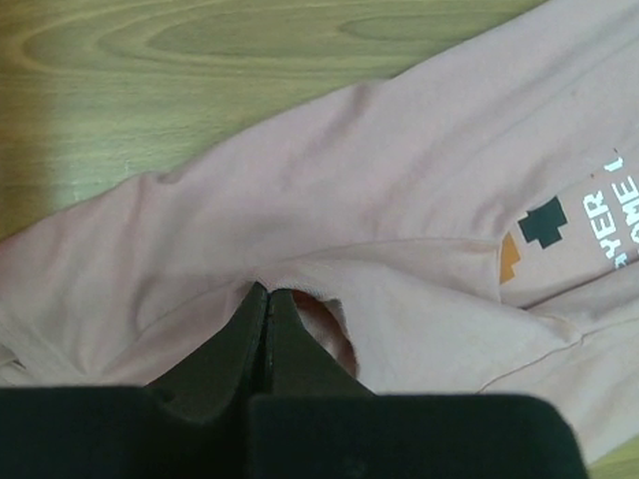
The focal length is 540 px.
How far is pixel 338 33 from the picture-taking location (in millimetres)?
272

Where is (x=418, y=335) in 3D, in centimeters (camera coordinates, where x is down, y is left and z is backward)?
(4.8, -4.9, -27.0)

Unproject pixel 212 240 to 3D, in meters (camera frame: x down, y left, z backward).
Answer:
(0.000, 0.050, -0.247)

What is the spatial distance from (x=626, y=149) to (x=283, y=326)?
0.276 m

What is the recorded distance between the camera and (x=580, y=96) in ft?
0.979

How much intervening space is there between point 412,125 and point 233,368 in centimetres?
21.2

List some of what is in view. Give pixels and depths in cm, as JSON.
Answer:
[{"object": "pink cloth", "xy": [303, 222], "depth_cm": 26.1}, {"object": "lettering", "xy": [628, 210], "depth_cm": 31.2}]

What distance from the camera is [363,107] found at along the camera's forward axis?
0.874ft

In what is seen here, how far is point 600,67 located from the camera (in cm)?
30.1

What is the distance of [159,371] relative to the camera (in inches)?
9.68

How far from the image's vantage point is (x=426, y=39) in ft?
0.927

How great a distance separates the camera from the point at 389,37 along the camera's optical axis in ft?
0.912

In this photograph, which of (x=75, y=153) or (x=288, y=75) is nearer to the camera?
(x=75, y=153)

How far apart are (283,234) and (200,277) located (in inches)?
1.75

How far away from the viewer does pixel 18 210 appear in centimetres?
24.0

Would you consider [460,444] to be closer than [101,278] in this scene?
Yes

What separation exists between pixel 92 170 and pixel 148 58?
60mm

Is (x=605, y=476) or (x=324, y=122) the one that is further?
(x=605, y=476)
